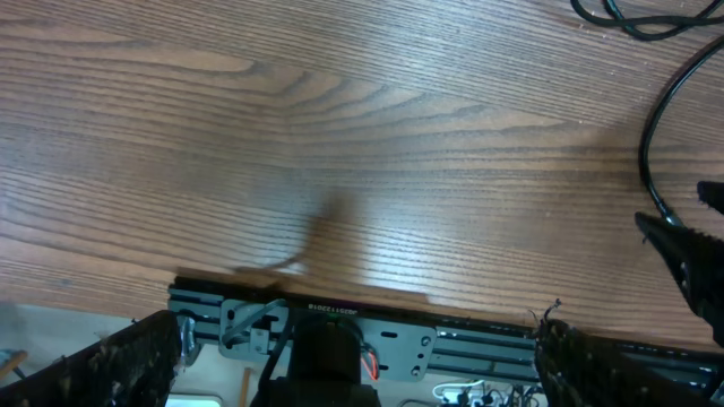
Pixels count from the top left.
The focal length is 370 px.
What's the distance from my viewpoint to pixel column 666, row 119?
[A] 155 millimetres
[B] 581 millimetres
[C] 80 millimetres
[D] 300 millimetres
D
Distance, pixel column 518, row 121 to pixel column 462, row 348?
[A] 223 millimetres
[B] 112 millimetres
A
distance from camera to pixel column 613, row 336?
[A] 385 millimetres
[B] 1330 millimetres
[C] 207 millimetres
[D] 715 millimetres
A
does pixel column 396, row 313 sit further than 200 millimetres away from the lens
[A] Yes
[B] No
A
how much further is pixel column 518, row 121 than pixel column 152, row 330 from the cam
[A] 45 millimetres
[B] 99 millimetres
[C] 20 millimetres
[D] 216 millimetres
D
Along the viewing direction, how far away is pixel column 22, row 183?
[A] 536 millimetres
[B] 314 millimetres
B
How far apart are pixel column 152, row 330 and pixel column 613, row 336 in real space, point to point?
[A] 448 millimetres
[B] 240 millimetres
A
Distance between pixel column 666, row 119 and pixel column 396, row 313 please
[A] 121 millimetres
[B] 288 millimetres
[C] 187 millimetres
B
